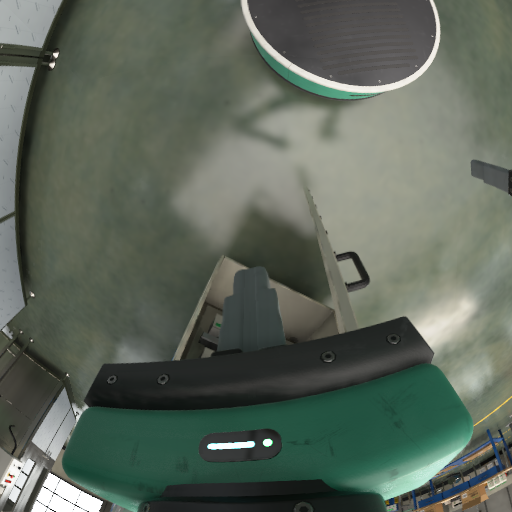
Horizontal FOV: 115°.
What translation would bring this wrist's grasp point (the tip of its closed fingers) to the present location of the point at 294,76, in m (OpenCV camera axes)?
(0.109, -0.514, 0.419)

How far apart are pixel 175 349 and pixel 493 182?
5.243ft

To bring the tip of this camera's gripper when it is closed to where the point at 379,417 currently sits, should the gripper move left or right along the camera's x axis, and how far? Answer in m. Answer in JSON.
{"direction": "right", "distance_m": 0.030}

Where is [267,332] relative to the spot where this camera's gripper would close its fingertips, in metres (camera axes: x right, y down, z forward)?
(0.007, 0.015, -0.064)

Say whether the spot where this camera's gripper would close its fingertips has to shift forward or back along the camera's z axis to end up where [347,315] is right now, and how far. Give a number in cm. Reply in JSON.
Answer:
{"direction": "forward", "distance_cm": 10.4}

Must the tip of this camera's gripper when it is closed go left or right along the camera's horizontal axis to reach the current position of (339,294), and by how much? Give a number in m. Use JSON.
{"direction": "right", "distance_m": 0.106}

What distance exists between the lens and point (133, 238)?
3.636ft

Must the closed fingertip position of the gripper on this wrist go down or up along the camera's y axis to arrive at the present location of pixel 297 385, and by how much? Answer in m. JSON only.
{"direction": "down", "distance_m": 0.017}

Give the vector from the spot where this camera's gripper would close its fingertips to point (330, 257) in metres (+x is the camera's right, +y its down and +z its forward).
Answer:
(0.120, -0.014, 0.227)

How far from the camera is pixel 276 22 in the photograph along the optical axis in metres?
0.462

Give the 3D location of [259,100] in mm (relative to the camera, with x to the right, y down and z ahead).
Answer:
(12, -554, 796)

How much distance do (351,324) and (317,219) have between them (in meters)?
0.337

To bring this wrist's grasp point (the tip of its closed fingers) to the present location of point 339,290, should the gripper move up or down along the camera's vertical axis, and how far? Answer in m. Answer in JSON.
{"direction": "down", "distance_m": 0.028}

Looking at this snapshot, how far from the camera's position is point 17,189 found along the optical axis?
930 millimetres

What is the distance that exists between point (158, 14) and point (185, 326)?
151.1 centimetres

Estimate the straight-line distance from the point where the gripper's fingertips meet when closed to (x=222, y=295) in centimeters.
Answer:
96.6

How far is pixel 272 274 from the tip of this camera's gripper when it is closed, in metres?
0.959

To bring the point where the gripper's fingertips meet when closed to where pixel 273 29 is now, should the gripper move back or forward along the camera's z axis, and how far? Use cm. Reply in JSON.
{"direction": "forward", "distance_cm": 30.9}

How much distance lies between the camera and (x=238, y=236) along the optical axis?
1.051m

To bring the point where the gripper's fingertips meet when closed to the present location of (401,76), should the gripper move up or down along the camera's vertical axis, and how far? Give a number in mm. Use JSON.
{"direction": "up", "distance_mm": 495}
